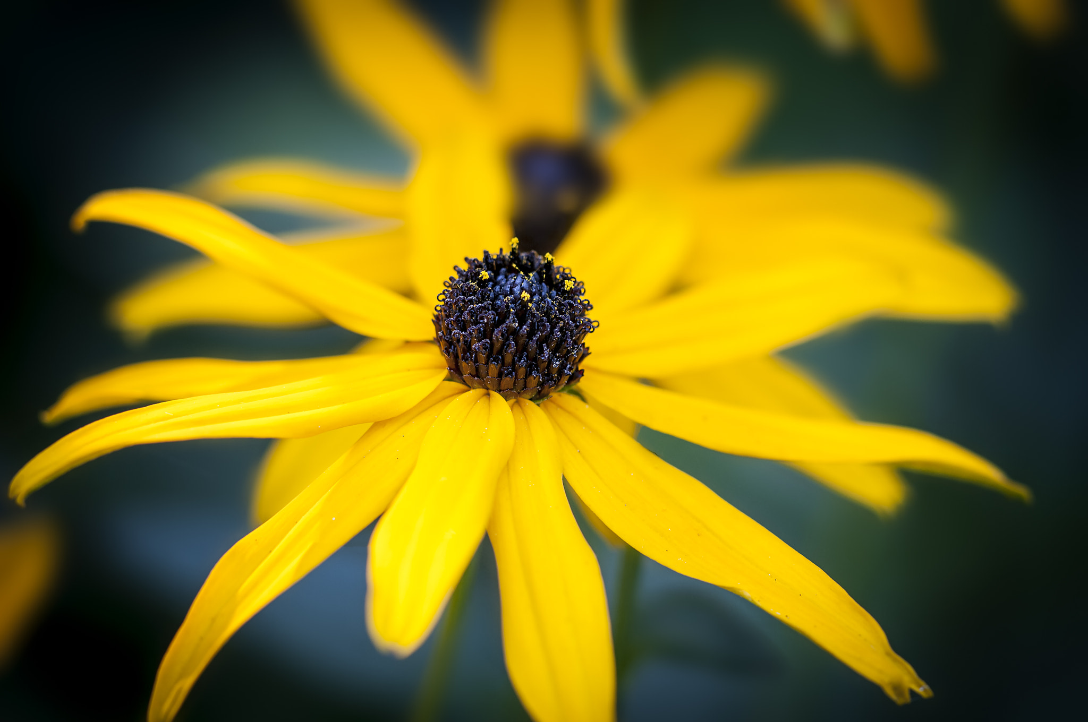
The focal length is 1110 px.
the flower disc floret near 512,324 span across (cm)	1.4
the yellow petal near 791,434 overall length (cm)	3.8
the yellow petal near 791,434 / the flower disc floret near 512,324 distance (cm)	2.5
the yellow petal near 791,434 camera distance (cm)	9.3
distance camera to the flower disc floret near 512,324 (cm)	9.6
